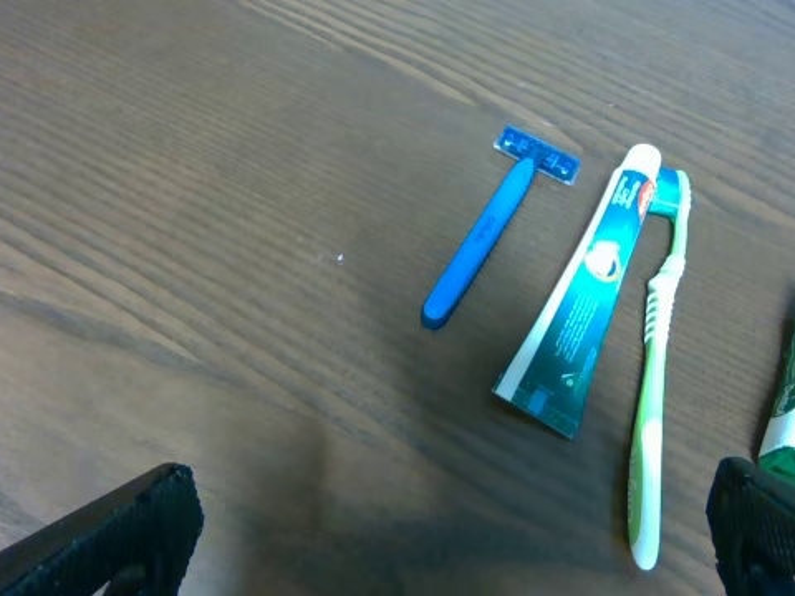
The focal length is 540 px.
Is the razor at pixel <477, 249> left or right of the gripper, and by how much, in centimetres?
1.6cm right or so.
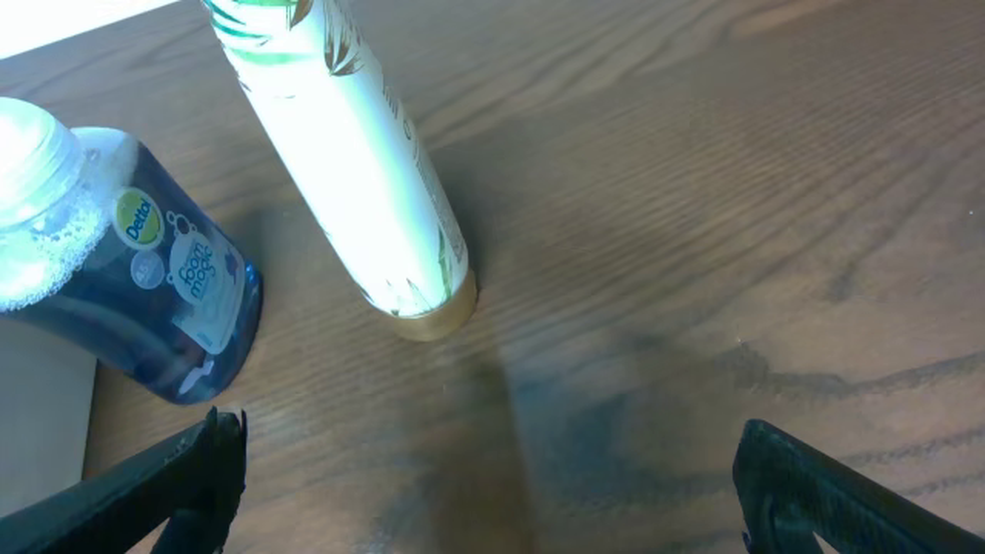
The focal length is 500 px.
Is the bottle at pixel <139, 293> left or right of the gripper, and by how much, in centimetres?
13.1cm left or so.
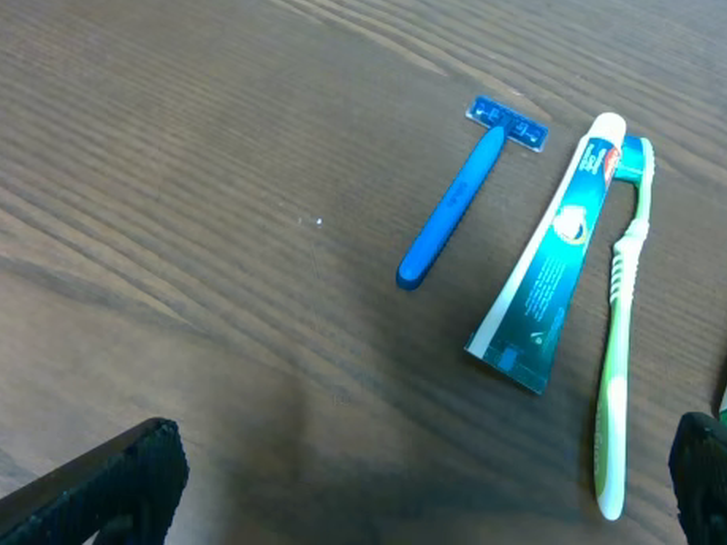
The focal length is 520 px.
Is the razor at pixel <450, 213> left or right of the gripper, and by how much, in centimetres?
1.6cm right or so.
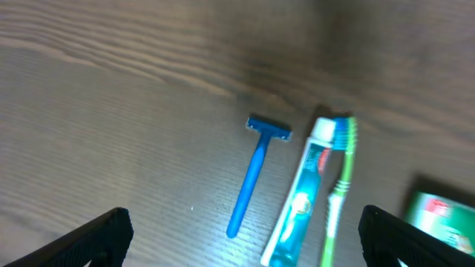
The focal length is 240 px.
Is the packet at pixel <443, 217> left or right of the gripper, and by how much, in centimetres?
15.8cm right or so.
